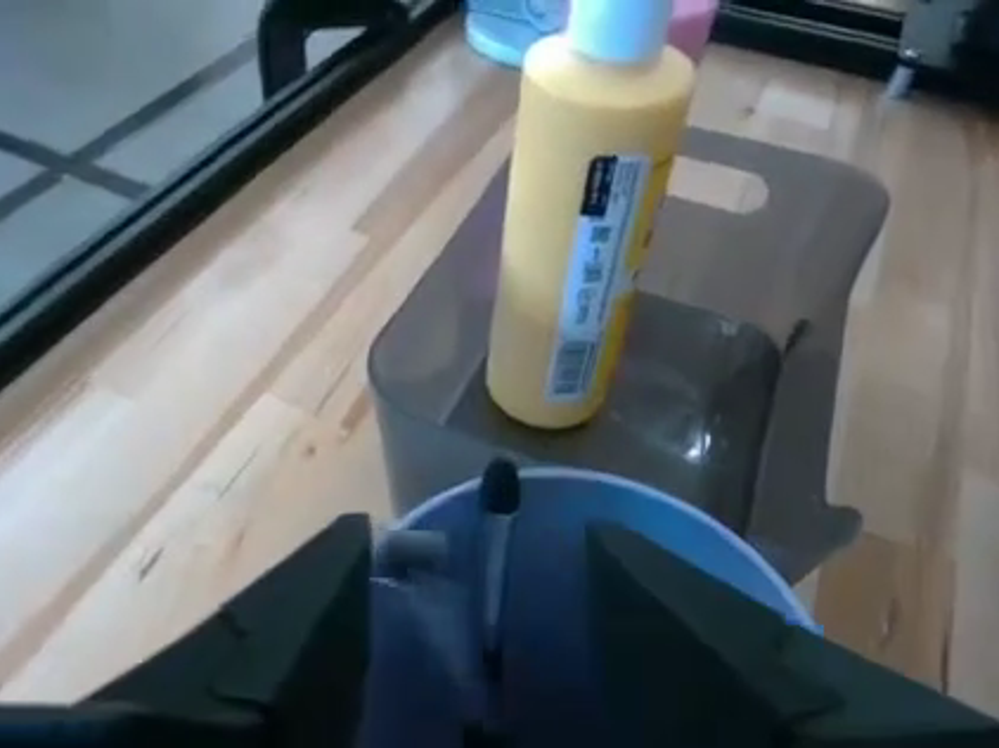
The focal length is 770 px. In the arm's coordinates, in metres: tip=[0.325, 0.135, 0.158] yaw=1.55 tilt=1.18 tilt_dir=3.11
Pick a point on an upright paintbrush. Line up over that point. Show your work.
Upright paintbrush: pixel (495, 533)
Where the gripper would land: (458, 740)
Error right in the image ~ 0.005 m
Error up in the image ~ 0.021 m
Image right, in the arm's axes = (cos(yaw), sin(yaw)) = (cos(1.55), sin(1.55)) = (0.021, 1.000)
Image up, in the arm's axes = (-sin(yaw), cos(yaw)) = (-1.000, 0.021)
Move = error right * image right + error up * image up = 0.005 * (0.021, 1.000) + 0.021 * (-1.000, 0.021) = (-0.021, 0.005) m
New position = tip + move = (0.325, 0.135) + (-0.021, 0.005) = (0.304, 0.140) m
Length of the move = sqrt((-0.021)**2 + 0.005**2) = 0.022 m
Already lined up (within 0.02 m)? 0.022 >= 0.02, so no
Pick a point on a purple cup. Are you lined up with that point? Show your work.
Purple cup: pixel (555, 583)
Where the gripper would land: (458, 740)
Error right in the image ~ 0.018 m
Error up in the image ~ 0.021 m
Image right, in the arm's axes = (cos(yaw), sin(yaw)) = (cos(1.55), sin(1.55)) = (0.021, 1.000)
Image up, in the arm's axes = (-sin(yaw), cos(yaw)) = (-1.000, 0.021)
Move = error right * image right + error up * image up = 0.018 * (0.021, 1.000) + 0.021 * (-1.000, 0.021) = (-0.021, 0.018) m
New position = tip + move = (0.325, 0.135) + (-0.021, 0.018) = (0.304, 0.153) m
Length of the move = sqrt((-0.021)**2 + 0.018**2) = 0.028 m
Lined up (within 0.02 m)? 0.028 >= 0.02, so no
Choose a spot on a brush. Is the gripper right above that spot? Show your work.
Brush: pixel (493, 618)
Where the gripper would land: (458, 740)
Error right in the image ~ 0.006 m
Error up in the image ~ 0.015 m
Image right, in the arm's axes = (cos(yaw), sin(yaw)) = (cos(1.55), sin(1.55)) = (0.021, 1.000)
Image up, in the arm's axes = (-sin(yaw), cos(yaw)) = (-1.000, 0.021)
Move = error right * image right + error up * image up = 0.006 * (0.021, 1.000) + 0.015 * (-1.000, 0.021) = (-0.015, 0.006) m
New position = tip + move = (0.325, 0.135) + (-0.015, 0.006) = (0.310, 0.141) m
Length of the move = sqrt((-0.015)**2 + 0.006**2) = 0.016 m
Lined up (within 0.02 m)? 0.016 < 0.02, so yes
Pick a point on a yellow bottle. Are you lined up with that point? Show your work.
Yellow bottle: pixel (590, 226)
Where the gripper would land: (458, 740)
Error right in the image ~ 0.044 m
Error up in the image ~ 0.147 m
Image right, in the arm's axes = (cos(yaw), sin(yaw)) = (cos(1.55), sin(1.55)) = (0.021, 1.000)
Image up, in the arm's axes = (-sin(yaw), cos(yaw)) = (-1.000, 0.021)
Move = error right * image right + error up * image up = 0.044 * (0.021, 1.000) + 0.147 * (-1.000, 0.021) = (-0.146, 0.047) m
New position = tip + move = (0.325, 0.135) + (-0.146, 0.047) = (0.179, 0.182) m
Length of the move = sqrt((-0.146)**2 + 0.047**2) = 0.153 m
Lined up (within 0.02 m)? 0.153 >= 0.02, so no
